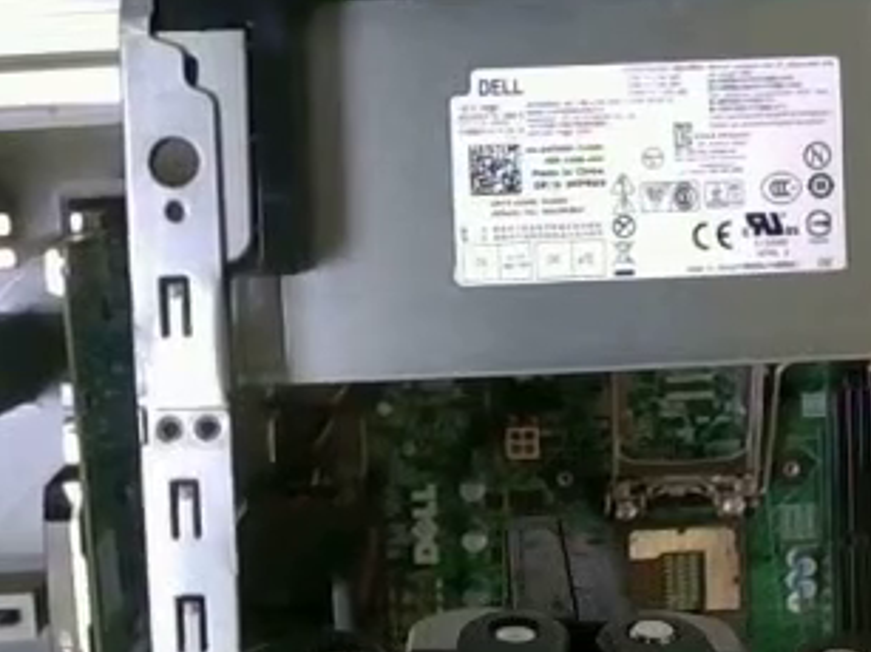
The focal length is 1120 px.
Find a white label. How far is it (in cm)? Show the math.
Location: (670, 165)
Edges: (454, 178), (839, 163)
Size in the image = √((839 − 454)² + (178 − 163)²) = 385 px
Real size ≈ 7.7 cm
Depth = focal length × real size / size in the image = 1120 × 7.7 / 385 = 22.4 cm
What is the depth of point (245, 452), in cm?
21.8
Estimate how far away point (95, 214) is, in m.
0.323
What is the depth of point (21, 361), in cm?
36.2
